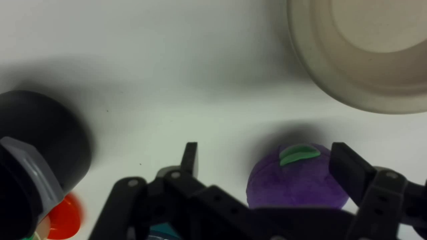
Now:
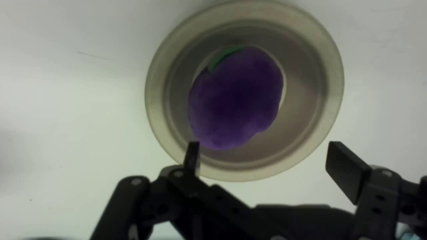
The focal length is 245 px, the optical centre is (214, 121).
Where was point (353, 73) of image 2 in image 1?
out of view
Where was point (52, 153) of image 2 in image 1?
[163, 106]
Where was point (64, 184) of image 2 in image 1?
[174, 144]
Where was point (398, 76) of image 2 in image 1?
out of view
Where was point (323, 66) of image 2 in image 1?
out of view
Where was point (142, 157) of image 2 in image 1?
[263, 102]
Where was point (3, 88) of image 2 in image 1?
[116, 29]
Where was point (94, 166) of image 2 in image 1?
[207, 118]
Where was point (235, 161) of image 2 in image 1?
[405, 84]
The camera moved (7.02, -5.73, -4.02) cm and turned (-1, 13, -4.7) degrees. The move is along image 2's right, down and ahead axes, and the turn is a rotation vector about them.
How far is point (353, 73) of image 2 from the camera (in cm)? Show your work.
Match in image 1: out of view, so can't triangulate
Depth ≈ 22.3 cm
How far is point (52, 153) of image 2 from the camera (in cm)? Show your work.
Match in image 1: (163, 106)
Lens distortion: small
With the camera's turn undone = (163, 106) rotated by (1, -13, 4.7) degrees = (103, 93)
Disparity in y = 93 − 153 = -60 px
Pixels from centre = 93 − 121 = -28 px
Depth = (focal length × move down − pixels from centre × move ahead) ÷ disparity = (245 × (-5.73) − (-28) × (-4.02)) ÷ (-60) = (-1403.85 − 112.56) ÷ (-60) = -1516.41 ÷ (-60) = 25.3 cm
